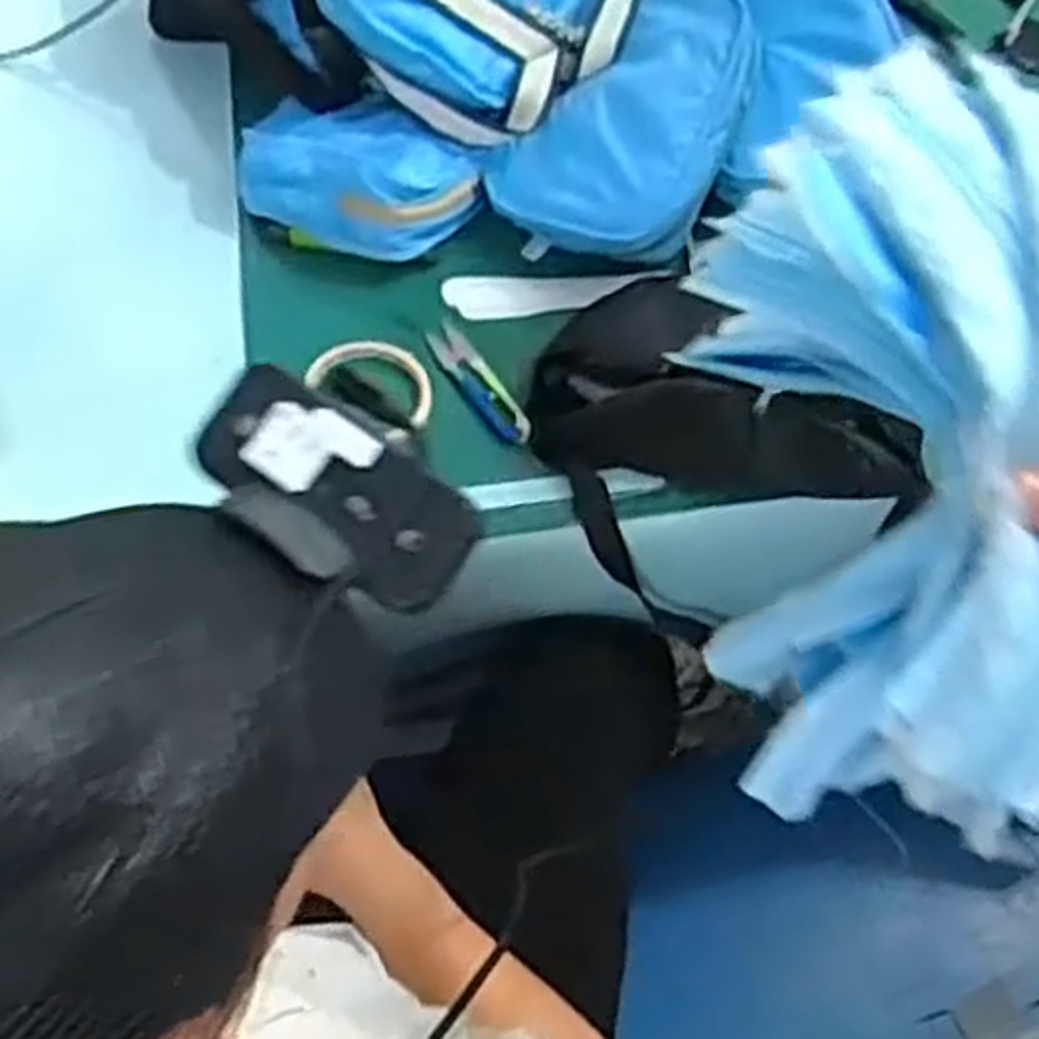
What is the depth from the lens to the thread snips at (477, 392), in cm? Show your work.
Edge pixels: (435, 329), (526, 446)
Physical size across the line of sight ~ 10.6 cm
Apparent size = sqrt((526 - 435)**2 + (446 - 329)**2) = 148 px
Focal length ~ 1300 px
Distance = focal length * physical size / apparent size = 1300 * 10.6 / 148 = 93.1 cm
